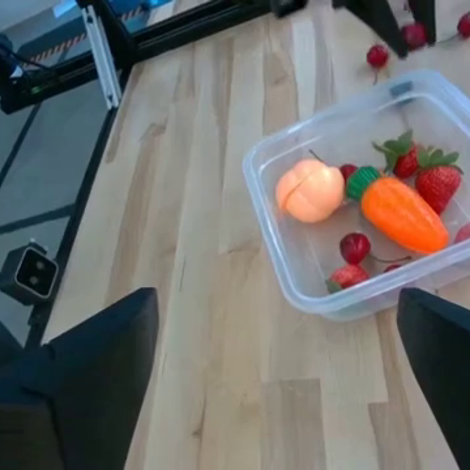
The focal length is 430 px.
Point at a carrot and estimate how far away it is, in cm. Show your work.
Location: (398, 210)
Edges: (380, 229), (416, 193)
Size in pixels = √((416 - 380)² + (229 - 193)²) = 51 px
True size ≈ 3.6 cm
Depth = focal length · true size / size in pixels = 430 · 3.6 / 51 = 30.4 cm
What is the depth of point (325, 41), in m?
0.532
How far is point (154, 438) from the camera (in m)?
0.314
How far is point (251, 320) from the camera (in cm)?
34.1
